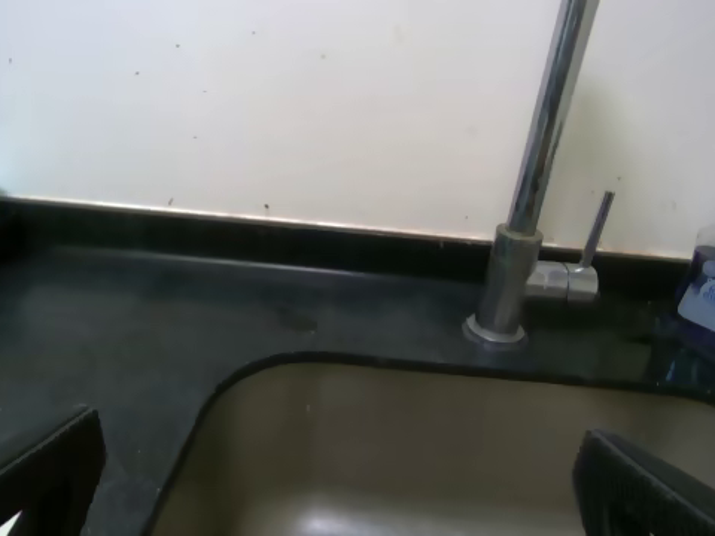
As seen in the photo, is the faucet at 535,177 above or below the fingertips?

above

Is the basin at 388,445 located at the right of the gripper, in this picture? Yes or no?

yes

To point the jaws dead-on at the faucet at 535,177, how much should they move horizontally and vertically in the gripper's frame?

142 mm to the right, then 34 mm down

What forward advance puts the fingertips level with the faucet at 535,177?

290 mm

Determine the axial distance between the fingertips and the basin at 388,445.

224 mm

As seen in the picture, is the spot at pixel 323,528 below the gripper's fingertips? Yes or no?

yes

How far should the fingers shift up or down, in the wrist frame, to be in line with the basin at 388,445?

248 mm down

